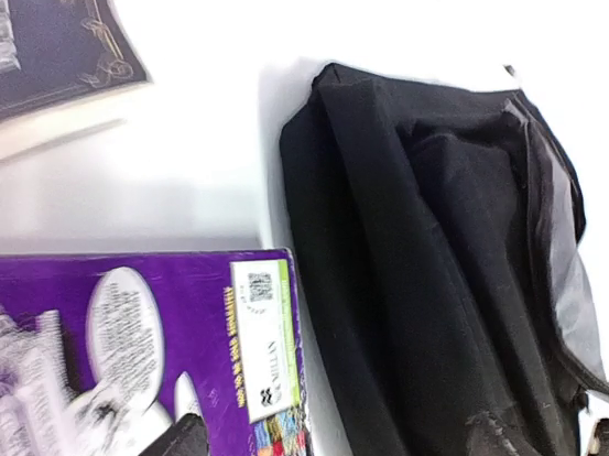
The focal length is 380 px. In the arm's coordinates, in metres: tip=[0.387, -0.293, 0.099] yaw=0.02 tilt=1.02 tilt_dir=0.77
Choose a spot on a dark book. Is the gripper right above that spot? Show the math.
Dark book: pixel (61, 41)
Where the gripper would land: (211, 390)
Offset right in the picture ≈ -0.082 m
Offset up in the picture ≈ 0.127 m
Picture right, in the arm's axes = (cos(yaw), sin(yaw)) = (cos(0.02), sin(0.02)) = (1.000, 0.020)
Picture up, in the arm's axes = (-sin(yaw), cos(yaw)) = (-0.020, 1.000)
Move = offset right × picture right + offset up × picture up = -0.082 × (1.000, 0.020) + 0.127 × (-0.020, 1.000) = (-0.085, 0.125) m
Target = tip + move = (0.387, -0.293) + (-0.085, 0.125) = (0.302, -0.168) m
Distance to move = √((-0.085)² + 0.125²) = 0.151 m
Lined up (within 0.02 m)? 0.151 ≥ 0.02, so no
